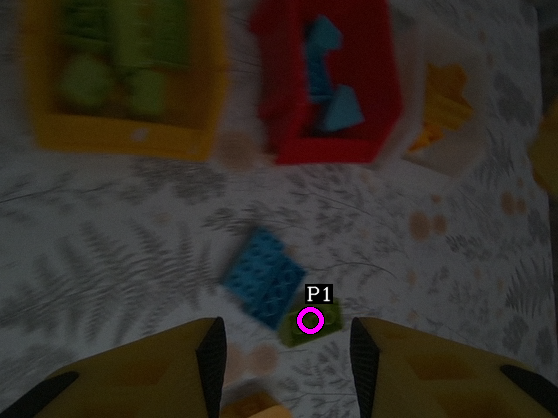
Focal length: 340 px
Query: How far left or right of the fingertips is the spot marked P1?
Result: right 1.0in
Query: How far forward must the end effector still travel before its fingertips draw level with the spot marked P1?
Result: around 6.8in
